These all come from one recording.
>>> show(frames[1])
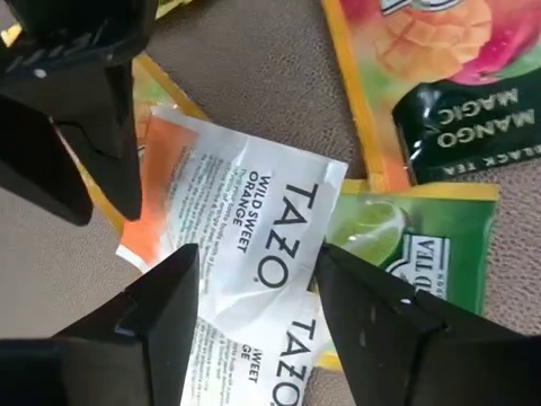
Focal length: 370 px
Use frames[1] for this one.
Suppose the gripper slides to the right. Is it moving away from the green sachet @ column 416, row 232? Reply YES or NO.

NO

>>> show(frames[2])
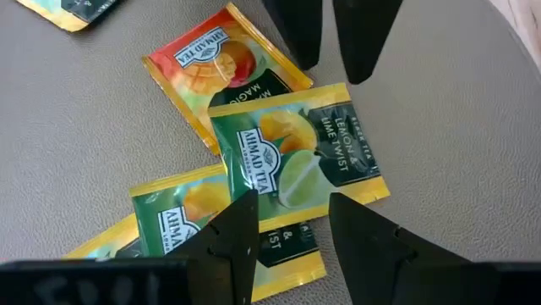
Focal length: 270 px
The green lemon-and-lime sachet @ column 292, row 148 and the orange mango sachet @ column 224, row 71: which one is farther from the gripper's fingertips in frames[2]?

The orange mango sachet

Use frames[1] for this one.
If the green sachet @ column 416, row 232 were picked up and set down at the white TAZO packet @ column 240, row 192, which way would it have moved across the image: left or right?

Left

